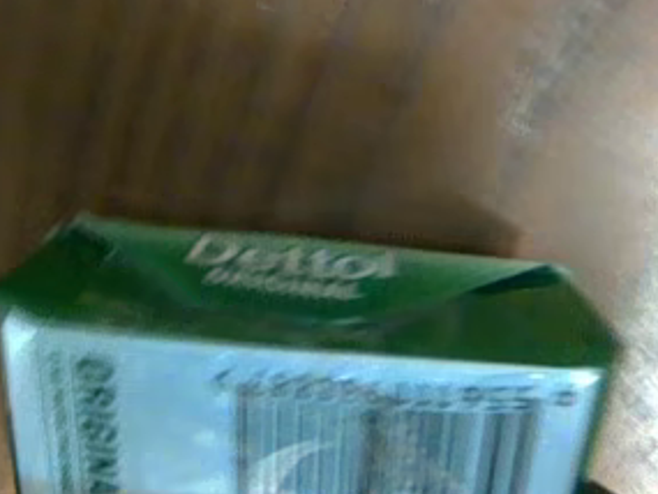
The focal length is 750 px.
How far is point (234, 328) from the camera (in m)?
0.066
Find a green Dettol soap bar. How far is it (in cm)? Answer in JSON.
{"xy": [301, 402], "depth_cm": 6.5}
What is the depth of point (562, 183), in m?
0.080
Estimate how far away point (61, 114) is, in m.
0.086
